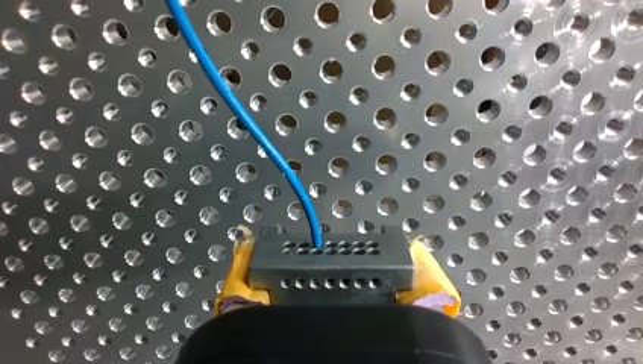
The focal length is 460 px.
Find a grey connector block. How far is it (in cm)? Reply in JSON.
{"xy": [354, 272], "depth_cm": 12.2}
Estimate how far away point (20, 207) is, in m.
0.21
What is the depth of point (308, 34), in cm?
17.1
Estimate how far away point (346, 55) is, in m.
0.17
